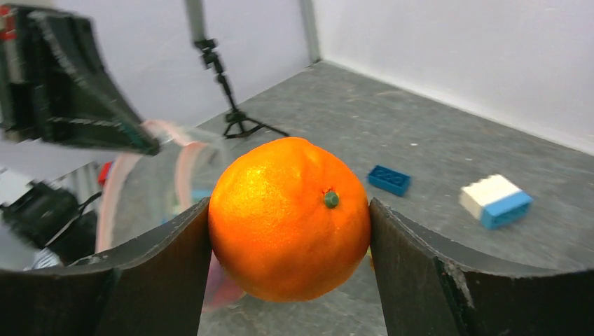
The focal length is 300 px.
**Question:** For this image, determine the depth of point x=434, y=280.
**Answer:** About 76 mm

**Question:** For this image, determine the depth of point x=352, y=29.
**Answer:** About 804 mm

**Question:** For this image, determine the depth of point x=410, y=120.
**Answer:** About 636 mm

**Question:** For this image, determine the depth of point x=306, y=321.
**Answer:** About 381 mm

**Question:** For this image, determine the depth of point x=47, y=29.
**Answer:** About 209 mm

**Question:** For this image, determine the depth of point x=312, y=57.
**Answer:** About 994 mm

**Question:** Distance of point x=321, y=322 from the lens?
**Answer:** About 377 mm

